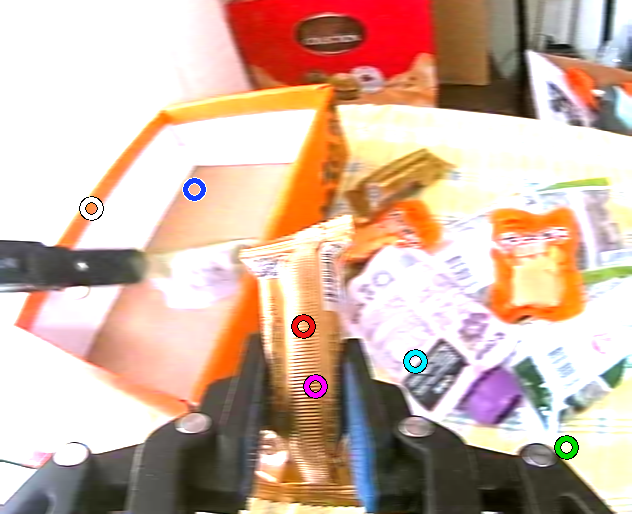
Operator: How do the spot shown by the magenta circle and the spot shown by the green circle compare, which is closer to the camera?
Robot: the spot shown by the magenta circle
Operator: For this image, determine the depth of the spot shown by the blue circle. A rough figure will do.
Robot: 38 centimetres
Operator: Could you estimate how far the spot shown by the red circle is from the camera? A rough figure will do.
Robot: 10 centimetres
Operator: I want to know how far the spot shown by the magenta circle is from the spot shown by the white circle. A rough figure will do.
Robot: 29 centimetres
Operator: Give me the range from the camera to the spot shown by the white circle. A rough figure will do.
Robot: 30 centimetres
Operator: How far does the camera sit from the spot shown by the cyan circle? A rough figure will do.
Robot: 22 centimetres
